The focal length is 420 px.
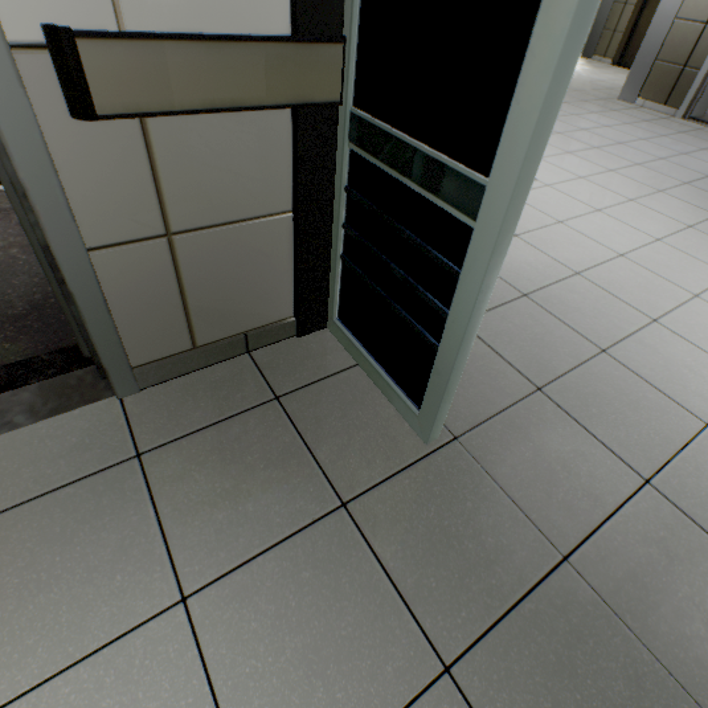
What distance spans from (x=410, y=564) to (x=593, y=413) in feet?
3.36

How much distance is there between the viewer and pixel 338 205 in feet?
5.04

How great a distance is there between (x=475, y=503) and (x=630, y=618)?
0.50 metres

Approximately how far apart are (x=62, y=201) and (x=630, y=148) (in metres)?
5.54

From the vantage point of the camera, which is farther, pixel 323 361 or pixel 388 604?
pixel 323 361

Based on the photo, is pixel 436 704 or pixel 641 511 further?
pixel 641 511

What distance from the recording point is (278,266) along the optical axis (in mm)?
1652

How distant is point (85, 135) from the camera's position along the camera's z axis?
106 cm

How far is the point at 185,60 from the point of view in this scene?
40.0 inches

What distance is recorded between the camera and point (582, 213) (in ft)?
10.4

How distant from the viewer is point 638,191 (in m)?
3.62

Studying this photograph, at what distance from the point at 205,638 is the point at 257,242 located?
1.19 m

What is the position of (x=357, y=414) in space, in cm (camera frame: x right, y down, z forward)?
(2, 23, 166)

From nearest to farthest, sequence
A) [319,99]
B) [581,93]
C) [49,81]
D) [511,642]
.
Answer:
[49,81]
[511,642]
[319,99]
[581,93]

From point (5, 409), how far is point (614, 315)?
9.11 ft

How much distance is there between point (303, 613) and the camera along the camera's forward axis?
119 centimetres

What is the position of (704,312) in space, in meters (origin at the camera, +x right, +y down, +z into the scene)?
(2.01, -0.24, 2.35)

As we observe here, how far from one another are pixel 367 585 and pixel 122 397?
1.10 meters

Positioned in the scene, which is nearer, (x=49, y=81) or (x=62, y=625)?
(x=49, y=81)

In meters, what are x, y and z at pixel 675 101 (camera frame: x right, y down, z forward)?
(4.73, -3.73, 5.83)

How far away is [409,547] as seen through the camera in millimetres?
1327

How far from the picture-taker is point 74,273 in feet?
4.07

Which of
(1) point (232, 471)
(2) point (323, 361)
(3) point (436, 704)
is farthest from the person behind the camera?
(2) point (323, 361)
